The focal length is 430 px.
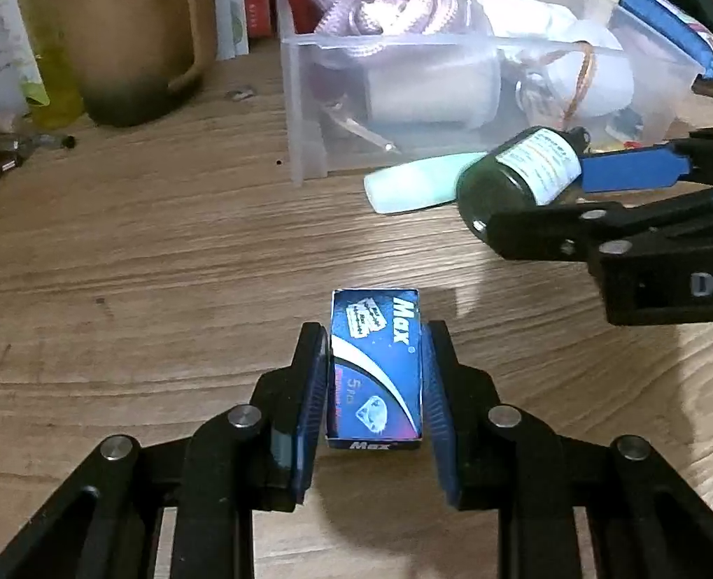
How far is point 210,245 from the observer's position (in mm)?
182

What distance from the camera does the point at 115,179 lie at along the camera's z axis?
20.5 centimetres

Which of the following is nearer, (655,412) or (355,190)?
(655,412)

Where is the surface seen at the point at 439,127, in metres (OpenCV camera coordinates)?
(0.040, -0.078, 0.194)

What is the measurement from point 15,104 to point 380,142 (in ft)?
0.888

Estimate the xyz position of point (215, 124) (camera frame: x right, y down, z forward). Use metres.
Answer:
(-0.085, -0.096, 0.233)

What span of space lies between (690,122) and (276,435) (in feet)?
1.293

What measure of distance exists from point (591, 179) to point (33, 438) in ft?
0.872

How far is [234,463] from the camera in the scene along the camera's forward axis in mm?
69

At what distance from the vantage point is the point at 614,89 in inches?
7.24

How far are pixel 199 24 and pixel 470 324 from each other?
0.190m

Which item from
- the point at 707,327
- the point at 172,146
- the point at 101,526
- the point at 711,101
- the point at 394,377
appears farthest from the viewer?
the point at 711,101

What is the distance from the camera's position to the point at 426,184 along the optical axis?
19.4 cm

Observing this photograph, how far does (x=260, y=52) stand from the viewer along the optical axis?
11.33 inches

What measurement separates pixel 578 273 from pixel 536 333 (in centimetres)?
4.2

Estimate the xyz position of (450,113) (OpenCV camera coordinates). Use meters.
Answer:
(0.045, -0.082, 0.187)

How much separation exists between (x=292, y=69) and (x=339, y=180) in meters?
0.068

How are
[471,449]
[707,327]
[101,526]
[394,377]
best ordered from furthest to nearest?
[707,327], [394,377], [471,449], [101,526]

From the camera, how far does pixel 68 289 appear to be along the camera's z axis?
16.5 cm

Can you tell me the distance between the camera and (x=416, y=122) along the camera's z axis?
0.188m

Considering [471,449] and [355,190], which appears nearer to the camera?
[471,449]

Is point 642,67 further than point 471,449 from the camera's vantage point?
Yes

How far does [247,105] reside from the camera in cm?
24.4
